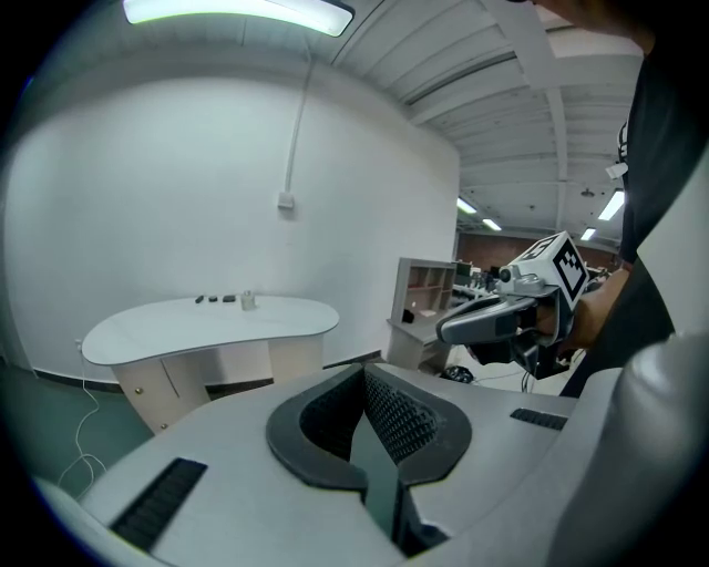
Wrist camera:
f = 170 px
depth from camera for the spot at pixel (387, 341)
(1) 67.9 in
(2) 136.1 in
1
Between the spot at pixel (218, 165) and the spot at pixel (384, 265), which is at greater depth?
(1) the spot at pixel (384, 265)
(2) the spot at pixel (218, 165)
1
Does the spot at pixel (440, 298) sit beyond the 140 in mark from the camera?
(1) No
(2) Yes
1
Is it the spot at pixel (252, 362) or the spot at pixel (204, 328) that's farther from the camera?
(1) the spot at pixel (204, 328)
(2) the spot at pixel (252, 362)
2
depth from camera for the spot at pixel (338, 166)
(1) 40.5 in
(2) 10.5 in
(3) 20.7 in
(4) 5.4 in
1
